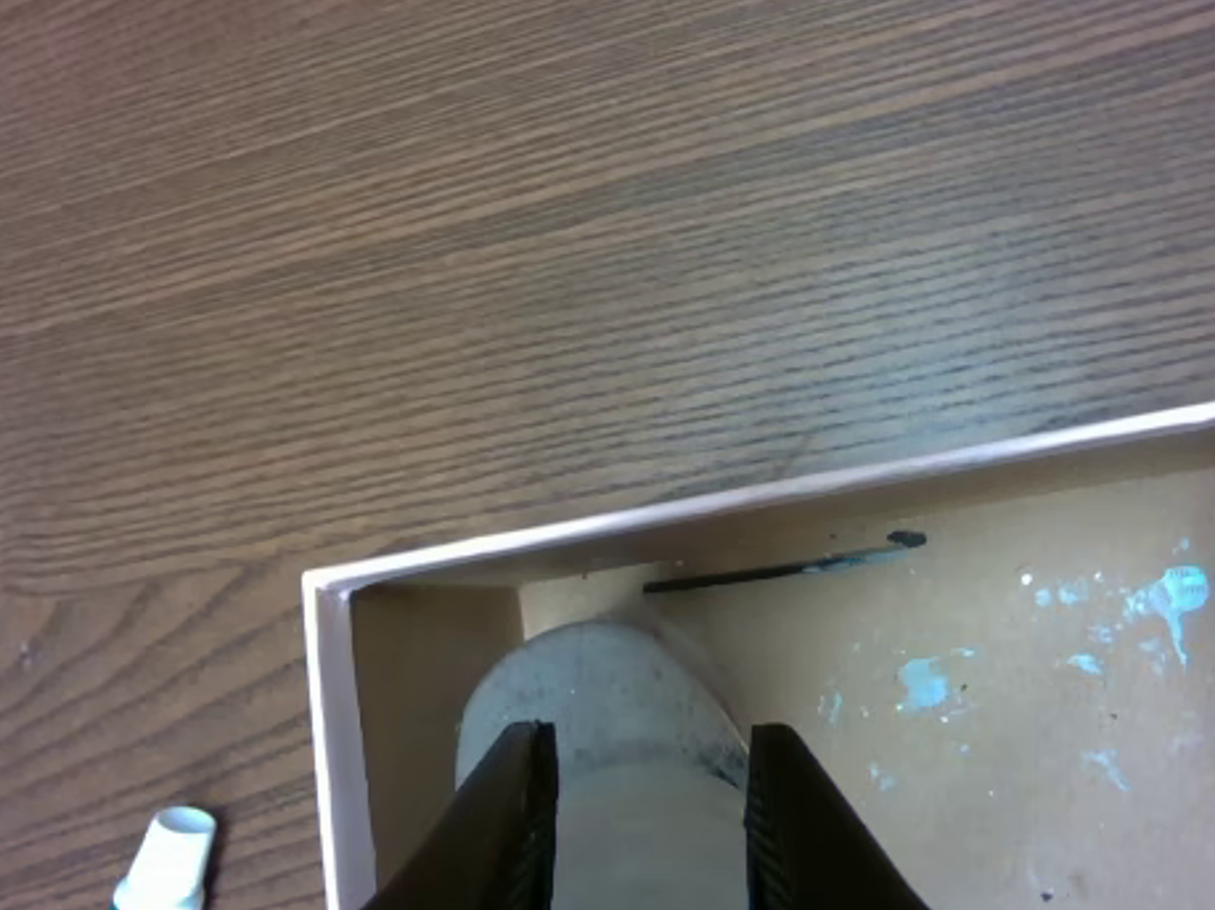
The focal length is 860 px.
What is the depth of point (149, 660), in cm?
25.6
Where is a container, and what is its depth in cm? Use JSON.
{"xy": [1139, 702], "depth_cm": 20.4}
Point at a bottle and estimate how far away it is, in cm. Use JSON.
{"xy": [157, 898], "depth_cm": 22.9}
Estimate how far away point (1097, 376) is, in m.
0.22
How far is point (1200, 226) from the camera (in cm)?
22.1
